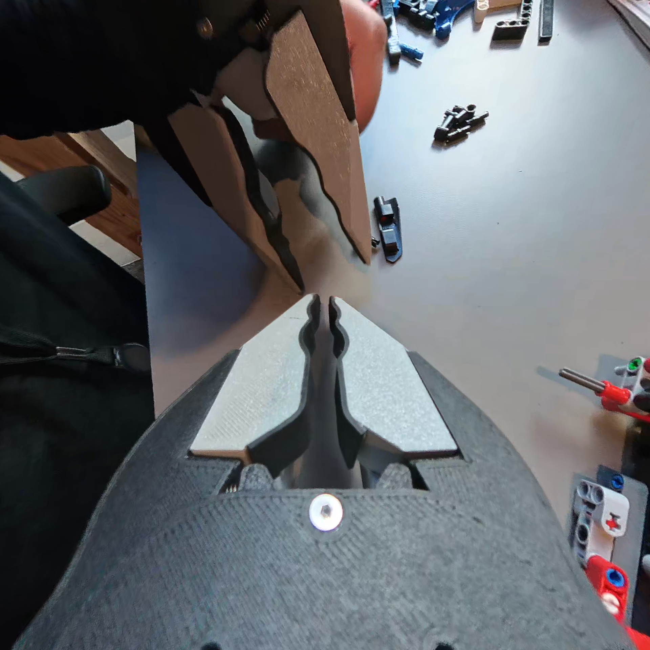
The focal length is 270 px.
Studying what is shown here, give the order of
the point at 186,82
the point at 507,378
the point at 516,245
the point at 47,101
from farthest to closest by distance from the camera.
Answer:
the point at 47,101
the point at 516,245
the point at 507,378
the point at 186,82

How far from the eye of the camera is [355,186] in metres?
0.127

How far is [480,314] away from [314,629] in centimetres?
15.0

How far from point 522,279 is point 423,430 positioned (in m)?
0.130

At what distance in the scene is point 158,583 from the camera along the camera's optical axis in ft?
0.136

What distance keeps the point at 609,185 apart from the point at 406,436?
0.205m

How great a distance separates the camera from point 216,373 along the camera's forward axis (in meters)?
0.086

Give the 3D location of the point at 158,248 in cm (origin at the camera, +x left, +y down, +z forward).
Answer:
(12.6, -5.8, 20.6)

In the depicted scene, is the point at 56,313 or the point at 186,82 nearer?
the point at 186,82

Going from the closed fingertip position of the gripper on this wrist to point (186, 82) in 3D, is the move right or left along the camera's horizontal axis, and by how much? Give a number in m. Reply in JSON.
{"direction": "left", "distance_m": 0.059}

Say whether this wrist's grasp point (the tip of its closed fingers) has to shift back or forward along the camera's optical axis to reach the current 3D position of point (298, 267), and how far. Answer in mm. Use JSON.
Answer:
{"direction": "forward", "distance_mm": 27}

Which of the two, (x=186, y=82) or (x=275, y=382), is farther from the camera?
(x=186, y=82)

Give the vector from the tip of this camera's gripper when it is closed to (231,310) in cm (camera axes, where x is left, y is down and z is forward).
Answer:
(6.1, 0.4, 2.6)

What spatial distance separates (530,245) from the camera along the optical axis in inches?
6.19

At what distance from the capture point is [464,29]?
8.65 inches

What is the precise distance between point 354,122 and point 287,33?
0.039 meters

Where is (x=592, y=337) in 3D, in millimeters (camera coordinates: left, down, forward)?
(-135, 6, 138)

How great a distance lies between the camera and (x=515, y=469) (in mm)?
61

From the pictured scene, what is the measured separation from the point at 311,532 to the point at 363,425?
28mm

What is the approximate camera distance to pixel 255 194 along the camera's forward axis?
142mm

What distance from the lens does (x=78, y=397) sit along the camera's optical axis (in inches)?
7.11

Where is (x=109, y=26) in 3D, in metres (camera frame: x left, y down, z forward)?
(0.087, -0.121, 0.111)

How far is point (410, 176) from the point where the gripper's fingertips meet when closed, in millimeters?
111

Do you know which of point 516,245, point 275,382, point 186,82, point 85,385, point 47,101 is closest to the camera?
point 275,382

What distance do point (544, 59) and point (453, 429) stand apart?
28.1 cm

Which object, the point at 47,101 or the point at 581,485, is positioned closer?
the point at 581,485

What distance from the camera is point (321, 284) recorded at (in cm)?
17.3
